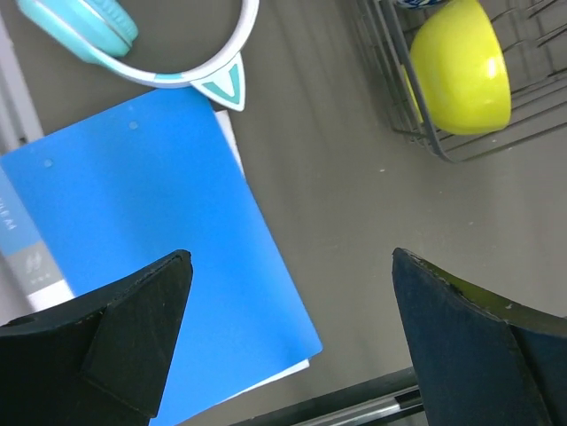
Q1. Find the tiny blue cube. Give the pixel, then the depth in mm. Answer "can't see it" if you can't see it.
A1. can't see it

Q2. Does the spot at (164, 194) fall at a range of less than 800 millimetres from the camera? True or false?
A2. true

Q3. At which pixel can you see a small yellow-green bowl, and how far away, in mm? Answer "can't see it" if you can't see it.
A3. (461, 67), 239 millimetres

Q4. Which object lies further away from the lens, the spot at (64, 185) or the spot at (90, 311)?
A4. the spot at (64, 185)

